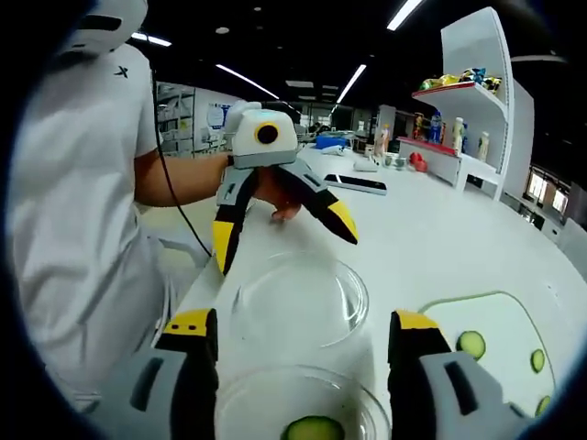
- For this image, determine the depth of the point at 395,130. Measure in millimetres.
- 5148 mm.
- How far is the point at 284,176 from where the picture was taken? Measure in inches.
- 8.7 in.
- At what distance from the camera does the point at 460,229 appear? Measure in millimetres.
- 295 mm.
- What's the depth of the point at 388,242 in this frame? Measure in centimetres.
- 24.6 cm.
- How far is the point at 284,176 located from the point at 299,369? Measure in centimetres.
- 19.4 cm.
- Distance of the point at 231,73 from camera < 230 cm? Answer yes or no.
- No.
